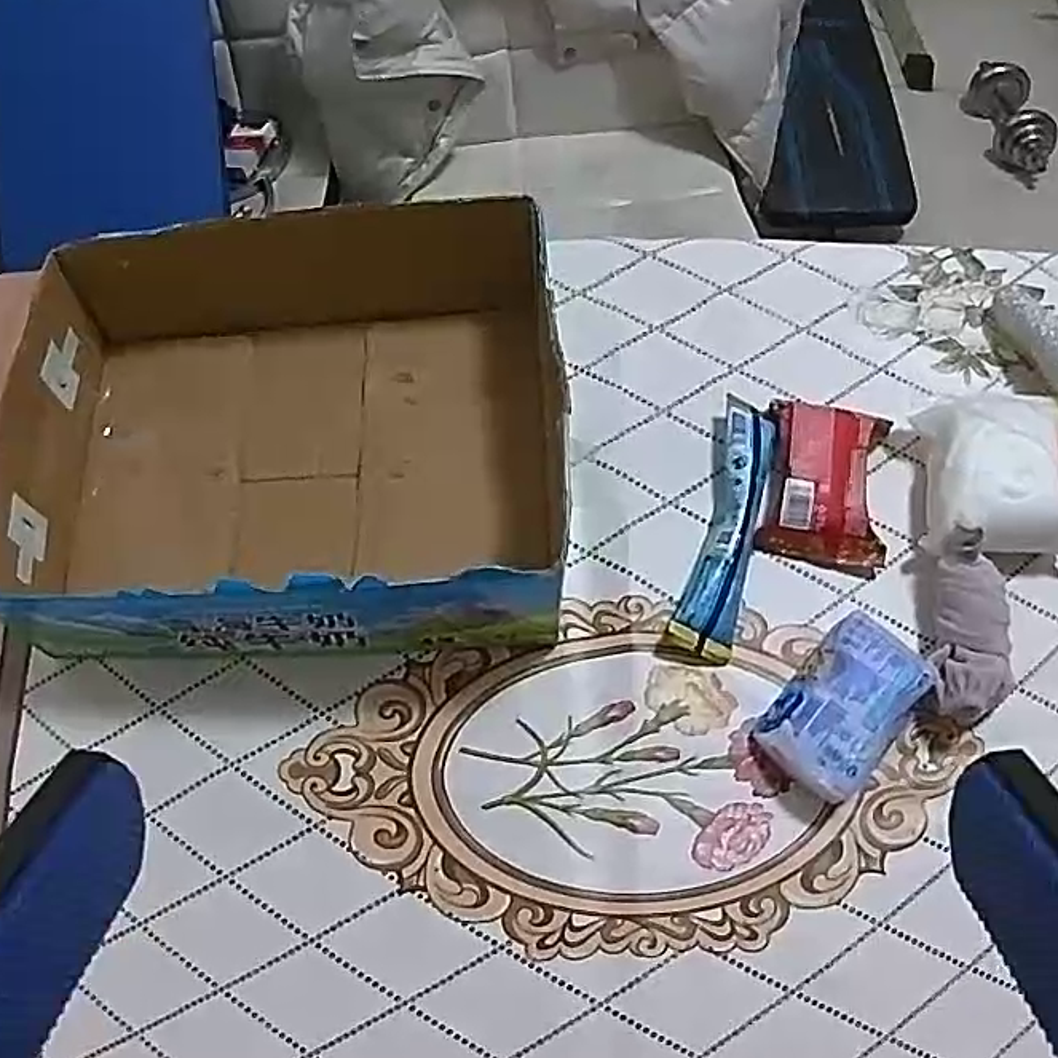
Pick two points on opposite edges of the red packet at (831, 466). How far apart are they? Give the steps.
Physical span: about 10.1 cm
Endpoints: (818, 563), (839, 409)
Span in pixels = sqrt((839 - 818)^2 + (563 - 409)^2) = 155 px
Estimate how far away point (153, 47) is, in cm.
102.3
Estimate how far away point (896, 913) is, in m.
0.491
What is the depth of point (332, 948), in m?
0.487
